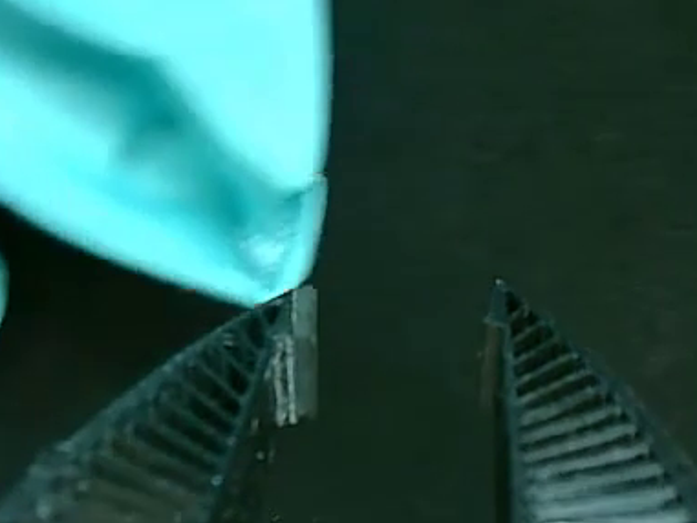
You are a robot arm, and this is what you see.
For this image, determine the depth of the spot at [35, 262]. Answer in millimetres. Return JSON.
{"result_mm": 244}
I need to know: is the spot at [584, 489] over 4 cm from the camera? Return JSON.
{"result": true}
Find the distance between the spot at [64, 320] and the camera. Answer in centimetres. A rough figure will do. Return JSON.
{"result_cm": 25}
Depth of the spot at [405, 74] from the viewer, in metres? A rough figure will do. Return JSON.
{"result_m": 0.21}
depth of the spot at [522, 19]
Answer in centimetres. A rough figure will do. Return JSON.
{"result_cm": 20}
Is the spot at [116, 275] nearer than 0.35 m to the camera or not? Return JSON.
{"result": true}
